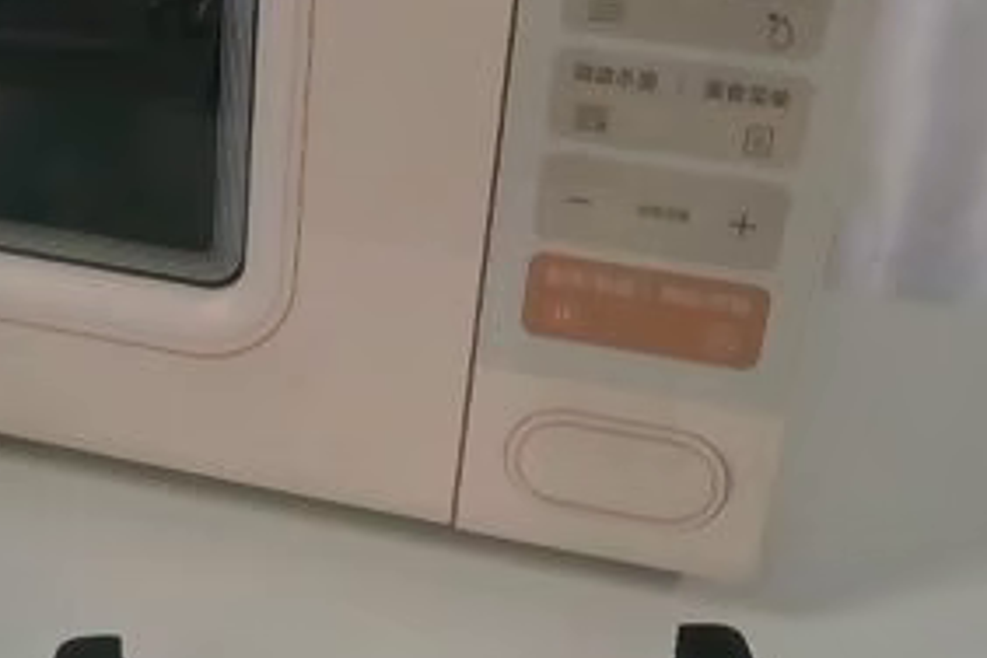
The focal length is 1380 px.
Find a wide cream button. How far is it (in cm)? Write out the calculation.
Location: (624, 467)
Edge pixels: (505, 449), (729, 487)
Apparent size = √((729 - 505)² + (487 - 449)²) = 227 px
Actual size ≈ 5.8 cm
Distance from the camera = focal length × actual size / apparent size = 1380 × 5.8 / 227 = 35.3 cm
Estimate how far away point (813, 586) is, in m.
0.388
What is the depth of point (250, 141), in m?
0.354
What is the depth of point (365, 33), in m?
0.333
